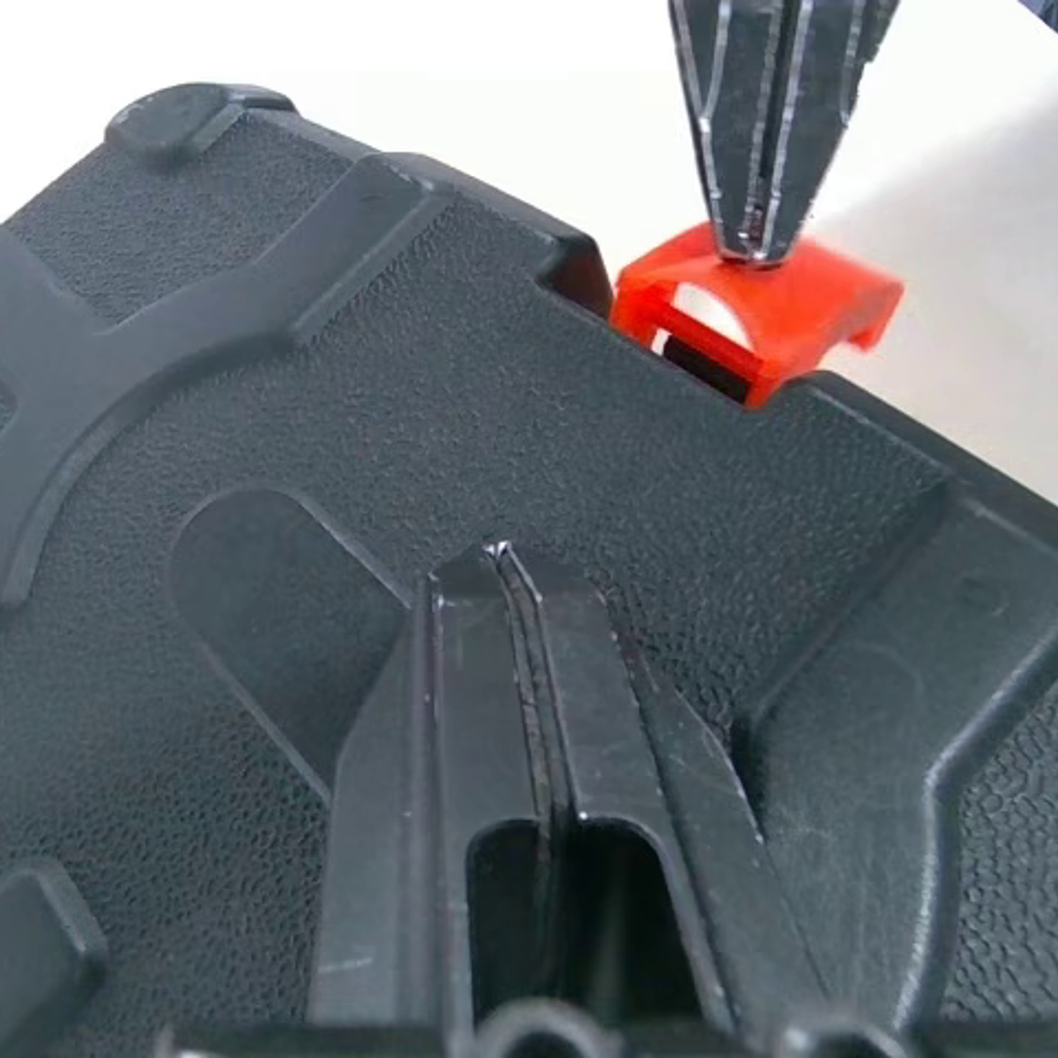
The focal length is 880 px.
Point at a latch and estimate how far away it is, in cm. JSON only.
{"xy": [759, 307], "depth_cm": 11.6}
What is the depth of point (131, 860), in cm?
10.6
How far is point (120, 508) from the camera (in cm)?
13.0
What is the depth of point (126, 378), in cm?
13.7
